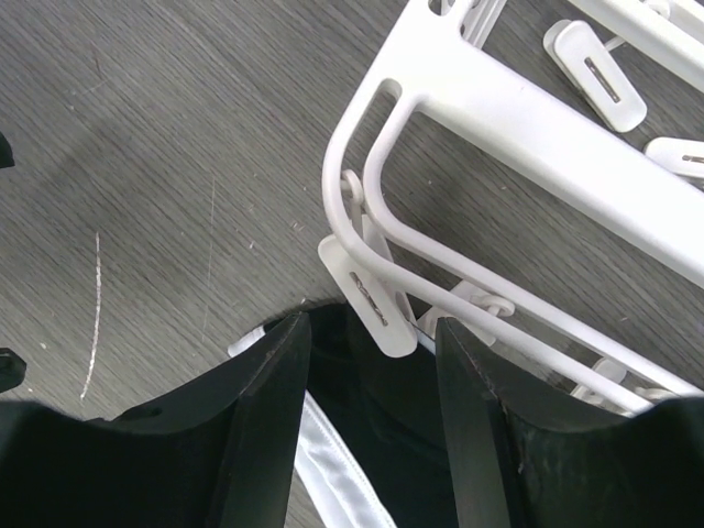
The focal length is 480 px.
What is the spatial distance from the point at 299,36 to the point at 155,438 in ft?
0.664

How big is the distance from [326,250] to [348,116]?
4.5 centimetres

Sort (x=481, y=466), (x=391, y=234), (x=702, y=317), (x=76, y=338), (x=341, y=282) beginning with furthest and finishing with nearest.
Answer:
(x=76, y=338), (x=702, y=317), (x=341, y=282), (x=391, y=234), (x=481, y=466)

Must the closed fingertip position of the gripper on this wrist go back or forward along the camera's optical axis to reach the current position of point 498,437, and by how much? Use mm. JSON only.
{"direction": "back", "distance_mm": 79}

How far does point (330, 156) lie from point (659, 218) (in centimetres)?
11.1

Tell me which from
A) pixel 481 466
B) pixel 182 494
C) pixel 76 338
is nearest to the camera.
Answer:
pixel 182 494

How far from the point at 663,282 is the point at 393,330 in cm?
12.8

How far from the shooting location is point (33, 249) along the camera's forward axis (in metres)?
0.231

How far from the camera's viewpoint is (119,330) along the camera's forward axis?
0.753ft

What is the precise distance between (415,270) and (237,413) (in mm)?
145

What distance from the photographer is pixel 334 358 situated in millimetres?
210

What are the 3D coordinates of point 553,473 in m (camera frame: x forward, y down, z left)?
(0.050, 0.023, -0.022)

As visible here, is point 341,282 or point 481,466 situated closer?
point 481,466

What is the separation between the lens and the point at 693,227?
0.502 feet

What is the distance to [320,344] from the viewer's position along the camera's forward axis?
0.208 metres

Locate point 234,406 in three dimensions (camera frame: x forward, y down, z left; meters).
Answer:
(0.080, 0.024, 0.019)

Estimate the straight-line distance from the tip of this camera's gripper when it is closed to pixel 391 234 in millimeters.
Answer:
30

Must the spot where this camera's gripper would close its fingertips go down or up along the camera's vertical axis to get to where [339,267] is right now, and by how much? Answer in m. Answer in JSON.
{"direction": "up", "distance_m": 0.019}

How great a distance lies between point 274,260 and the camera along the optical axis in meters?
0.220

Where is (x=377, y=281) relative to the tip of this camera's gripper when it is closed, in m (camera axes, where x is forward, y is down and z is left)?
(0.016, -0.014, -0.003)

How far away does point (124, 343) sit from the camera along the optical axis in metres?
0.230

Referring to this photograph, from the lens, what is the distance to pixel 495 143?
152 millimetres

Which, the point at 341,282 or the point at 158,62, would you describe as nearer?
the point at 341,282

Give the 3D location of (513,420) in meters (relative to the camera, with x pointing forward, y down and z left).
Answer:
(0.069, 0.023, -0.024)

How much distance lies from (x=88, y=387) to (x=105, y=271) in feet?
0.187

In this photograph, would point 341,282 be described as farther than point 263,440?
Yes

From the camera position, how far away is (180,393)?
0.292 ft
